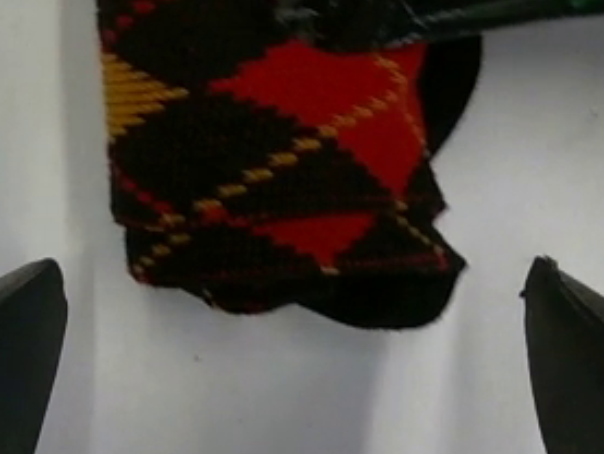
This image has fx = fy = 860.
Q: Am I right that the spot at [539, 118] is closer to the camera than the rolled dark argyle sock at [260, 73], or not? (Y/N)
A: N
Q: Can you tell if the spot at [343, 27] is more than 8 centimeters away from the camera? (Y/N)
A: Y
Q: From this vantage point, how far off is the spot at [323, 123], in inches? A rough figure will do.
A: 6 inches
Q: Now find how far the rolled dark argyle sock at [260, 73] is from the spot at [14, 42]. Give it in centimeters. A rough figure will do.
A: 6 centimeters
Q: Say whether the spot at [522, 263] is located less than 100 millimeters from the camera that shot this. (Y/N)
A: N
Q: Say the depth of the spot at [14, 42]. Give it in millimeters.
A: 163 millimeters
